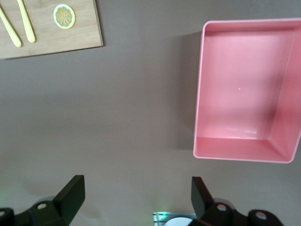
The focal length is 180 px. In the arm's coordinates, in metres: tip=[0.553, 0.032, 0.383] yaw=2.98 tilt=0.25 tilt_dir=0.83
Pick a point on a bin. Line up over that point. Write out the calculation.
Bin: pixel (244, 94)
Going straight down, the gripper lands at: (164, 91)
Gap right in the picture ≈ 0.219 m
Gap up in the picture ≈ -0.004 m
Picture right, in the arm's axes = (cos(yaw), sin(yaw)) = (cos(2.98), sin(2.98)) = (-0.987, 0.161)
Picture up, in the arm's axes = (-sin(yaw), cos(yaw)) = (-0.161, -0.987)
Move = gap right * picture right + gap up * picture up = 0.219 * (-0.987, 0.161) + (-0.004) * (-0.161, -0.987) = (-0.216, 0.039) m
Goal = tip + move = (0.553, 0.032) + (-0.216, 0.039) = (0.337, 0.071) m
Distance to move = sqrt((-0.216)^2 + 0.039^2) = 0.219 m
Lined up before moving (within 0.02 m)? 0.219 >= 0.02, so no
